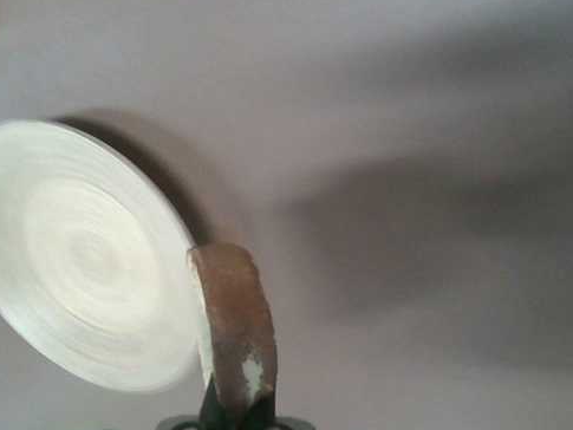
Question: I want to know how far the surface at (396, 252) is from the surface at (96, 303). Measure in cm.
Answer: 33.9 centimetres

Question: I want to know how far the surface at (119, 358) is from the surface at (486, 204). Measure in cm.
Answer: 41.3 centimetres

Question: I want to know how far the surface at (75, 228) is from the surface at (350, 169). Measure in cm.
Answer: 30.0 centimetres

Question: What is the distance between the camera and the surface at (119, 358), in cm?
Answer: 50.6 centimetres

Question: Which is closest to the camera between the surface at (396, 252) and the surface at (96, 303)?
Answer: the surface at (396, 252)

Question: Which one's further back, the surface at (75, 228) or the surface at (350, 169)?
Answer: the surface at (75, 228)

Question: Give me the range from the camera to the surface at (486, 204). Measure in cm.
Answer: 32.0 centimetres

